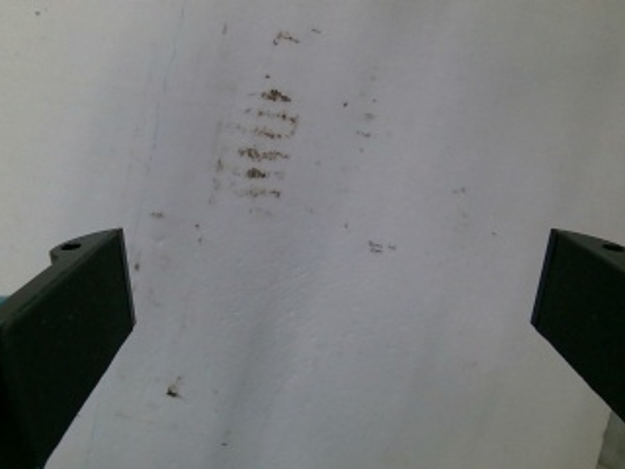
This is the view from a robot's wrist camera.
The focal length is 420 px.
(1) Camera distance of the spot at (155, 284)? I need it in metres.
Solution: approx. 0.238 metres
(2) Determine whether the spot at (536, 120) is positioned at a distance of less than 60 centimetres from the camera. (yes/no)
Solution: yes
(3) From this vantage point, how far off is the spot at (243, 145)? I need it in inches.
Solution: approx. 9.4 inches
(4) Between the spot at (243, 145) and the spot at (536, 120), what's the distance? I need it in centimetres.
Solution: approx. 17.1 centimetres
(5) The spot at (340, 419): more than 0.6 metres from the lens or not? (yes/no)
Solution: no
